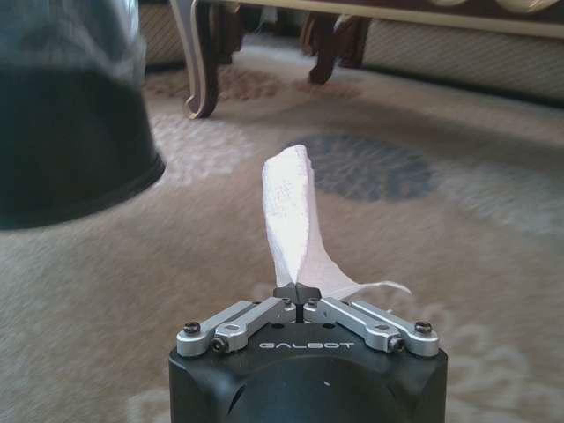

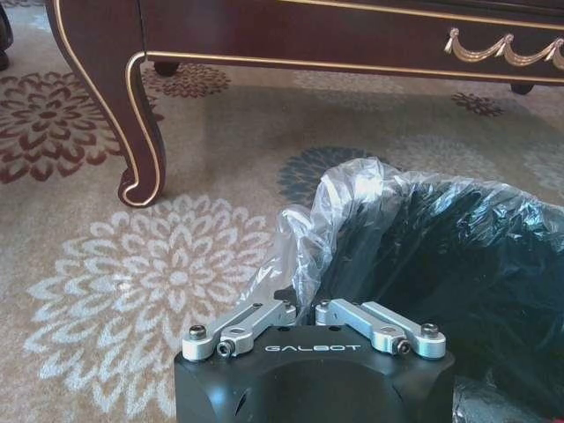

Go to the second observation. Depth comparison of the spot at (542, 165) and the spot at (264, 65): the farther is the spot at (542, 165).
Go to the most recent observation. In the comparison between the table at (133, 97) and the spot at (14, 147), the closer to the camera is the table at (133, 97).
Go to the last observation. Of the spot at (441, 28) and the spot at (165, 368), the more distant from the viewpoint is the spot at (441, 28).
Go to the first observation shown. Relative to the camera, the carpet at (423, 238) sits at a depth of 58.0 cm.
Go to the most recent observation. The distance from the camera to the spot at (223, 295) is 60.0 cm.
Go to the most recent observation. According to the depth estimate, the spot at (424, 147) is 108.4 cm from the camera.
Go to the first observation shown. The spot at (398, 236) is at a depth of 58.3 cm.
